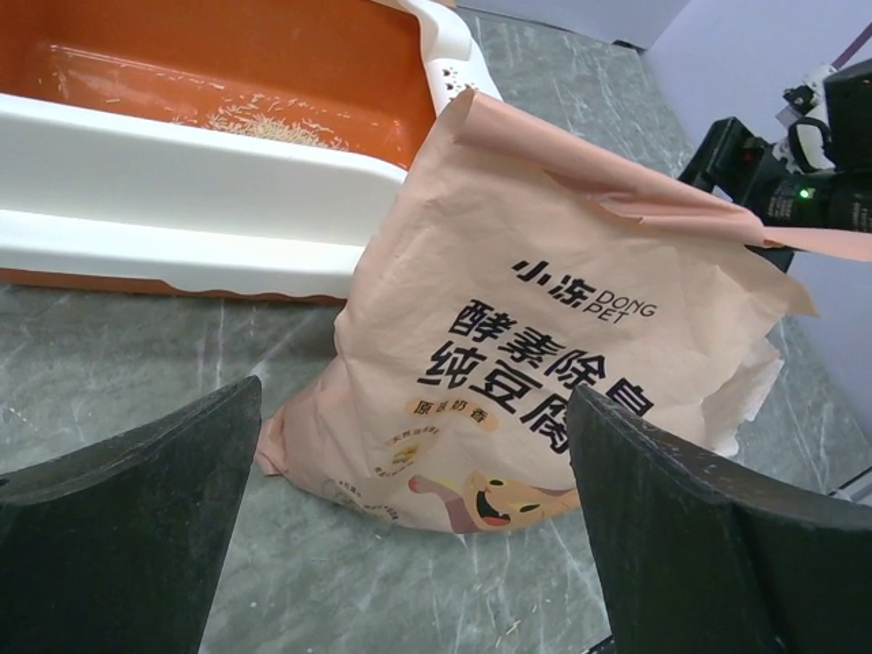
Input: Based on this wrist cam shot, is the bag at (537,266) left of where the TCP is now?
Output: no
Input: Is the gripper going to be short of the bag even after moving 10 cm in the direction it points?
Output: no
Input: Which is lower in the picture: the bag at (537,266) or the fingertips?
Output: the fingertips
